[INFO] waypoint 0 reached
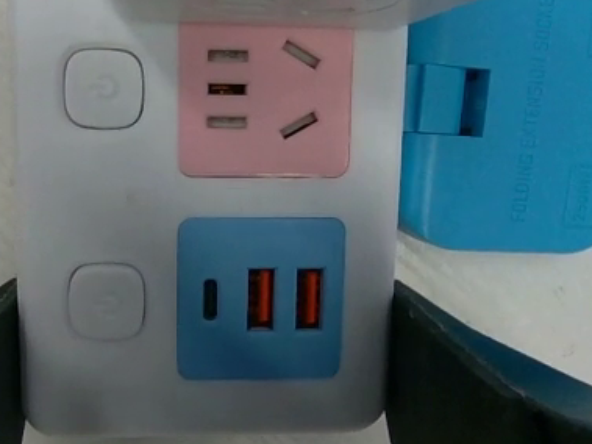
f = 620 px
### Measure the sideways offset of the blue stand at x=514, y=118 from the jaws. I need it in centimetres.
6.6 cm to the right

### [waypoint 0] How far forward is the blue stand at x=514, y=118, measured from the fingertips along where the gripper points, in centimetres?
Approx. 1.9 cm

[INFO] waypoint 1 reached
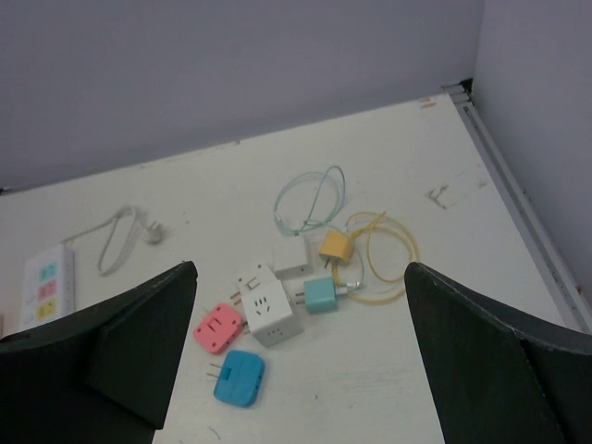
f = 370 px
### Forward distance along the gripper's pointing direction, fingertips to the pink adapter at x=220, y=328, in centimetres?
Approx. 13.7 cm

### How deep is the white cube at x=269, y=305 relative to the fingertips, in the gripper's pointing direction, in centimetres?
Approx. 14.1 cm

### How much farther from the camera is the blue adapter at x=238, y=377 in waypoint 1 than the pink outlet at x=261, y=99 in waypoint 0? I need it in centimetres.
34.8 cm

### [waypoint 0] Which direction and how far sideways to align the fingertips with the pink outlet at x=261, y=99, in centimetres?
1.0 cm to the right

